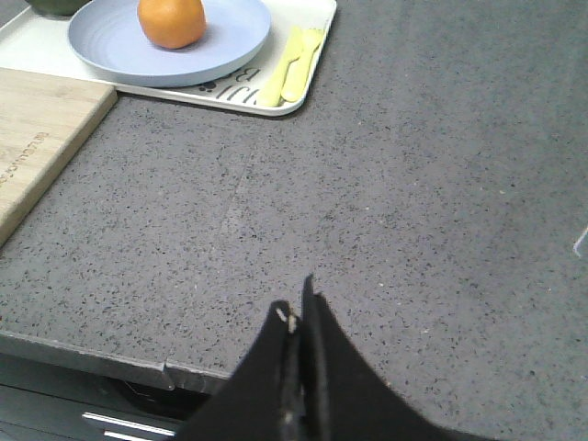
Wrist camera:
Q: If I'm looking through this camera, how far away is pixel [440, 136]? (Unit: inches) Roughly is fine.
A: 17 inches
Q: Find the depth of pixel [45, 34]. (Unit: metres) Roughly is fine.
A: 0.56 metres
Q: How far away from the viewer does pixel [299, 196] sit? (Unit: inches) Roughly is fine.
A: 15 inches
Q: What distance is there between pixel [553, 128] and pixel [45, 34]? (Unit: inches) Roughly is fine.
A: 23 inches
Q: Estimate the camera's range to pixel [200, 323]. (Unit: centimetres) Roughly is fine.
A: 31 centimetres
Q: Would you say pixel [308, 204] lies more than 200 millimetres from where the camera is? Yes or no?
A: yes
